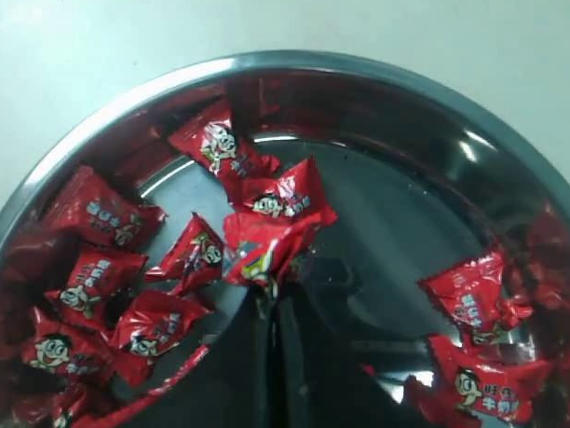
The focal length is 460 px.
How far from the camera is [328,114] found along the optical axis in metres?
0.188

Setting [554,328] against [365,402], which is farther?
[554,328]

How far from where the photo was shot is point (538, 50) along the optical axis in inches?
8.00

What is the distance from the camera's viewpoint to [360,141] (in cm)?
19.6

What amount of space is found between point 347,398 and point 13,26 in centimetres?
23.9

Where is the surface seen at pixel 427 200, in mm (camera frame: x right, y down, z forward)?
(60, -6, 194)

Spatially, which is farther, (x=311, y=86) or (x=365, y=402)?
(x=311, y=86)

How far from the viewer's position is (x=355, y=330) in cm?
18.9

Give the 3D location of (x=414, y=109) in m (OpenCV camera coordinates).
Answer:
(0.048, -0.039, 0.169)

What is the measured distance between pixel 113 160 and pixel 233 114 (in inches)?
2.02

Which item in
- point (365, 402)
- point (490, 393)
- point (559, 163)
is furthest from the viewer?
point (559, 163)

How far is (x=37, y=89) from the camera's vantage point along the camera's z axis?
21.5 centimetres

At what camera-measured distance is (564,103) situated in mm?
199

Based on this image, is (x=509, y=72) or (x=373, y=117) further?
(x=509, y=72)

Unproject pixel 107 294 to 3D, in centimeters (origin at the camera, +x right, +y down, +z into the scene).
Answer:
(-7.0, 3.1, 18.2)

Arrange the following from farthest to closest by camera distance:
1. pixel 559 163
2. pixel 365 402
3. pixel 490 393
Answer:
pixel 559 163 > pixel 490 393 > pixel 365 402

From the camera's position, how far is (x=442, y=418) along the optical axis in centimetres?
16.8

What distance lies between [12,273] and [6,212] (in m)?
0.024

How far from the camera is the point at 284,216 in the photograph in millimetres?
180

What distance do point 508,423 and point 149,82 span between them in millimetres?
181

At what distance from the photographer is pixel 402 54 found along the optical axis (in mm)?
206

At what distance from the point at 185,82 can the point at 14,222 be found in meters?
0.081

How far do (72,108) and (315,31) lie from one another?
11.9 centimetres
